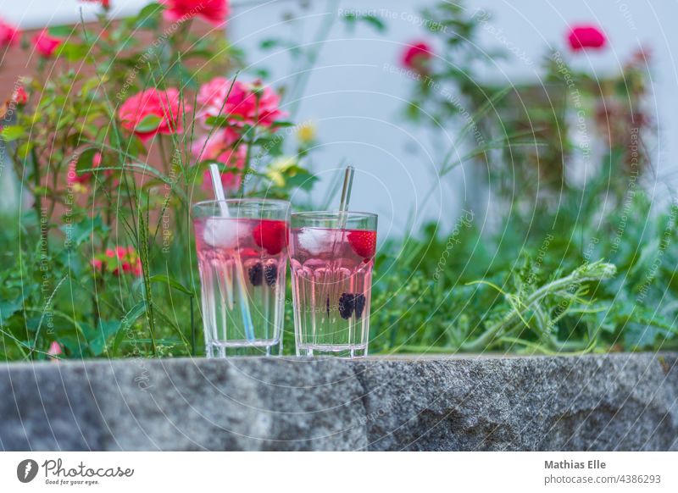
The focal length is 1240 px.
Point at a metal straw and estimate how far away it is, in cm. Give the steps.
Location: (238, 263)
Edges: (213, 163), (252, 339)
Size in the image = √((252 - 213)² + (339 - 163)²) = 180 px
Physical size ≈ 16.1 cm
Distance = focal length · physical size / size in the image = 1240 · 16.1 / 180 = 110.9 cm
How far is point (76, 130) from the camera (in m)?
1.397
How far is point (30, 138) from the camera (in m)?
1.347
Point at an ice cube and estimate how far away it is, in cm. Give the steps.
Location: (225, 233)
Edges: (202, 232), (251, 233)
Size in the image = √((251 - 202)² + (233 - 232)²) = 49 px
Physical size ≈ 4.2 cm
Distance = focal length · physical size / size in the image = 1240 · 4.2 / 49 = 106.3 cm
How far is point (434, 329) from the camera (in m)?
1.455
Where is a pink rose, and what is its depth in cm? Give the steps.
Location: (239, 102)
Edges: (197, 96), (284, 113)
Size in the image = √((284 - 197)² + (113 - 96)²) = 89 px
Physical size ≈ 9.2 cm
Distance = focal length · physical size / size in the image = 1240 · 9.2 / 89 = 128.2 cm
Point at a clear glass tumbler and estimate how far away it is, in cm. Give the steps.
Location: (242, 274)
Edges: (241, 200), (242, 354)
Size in the image = √((242 - 241)² + (354 - 200)²) = 154 px
Physical size ≈ 13.7 cm
Distance = focal length · physical size / size in the image = 1240 · 13.7 / 154 = 110.3 cm
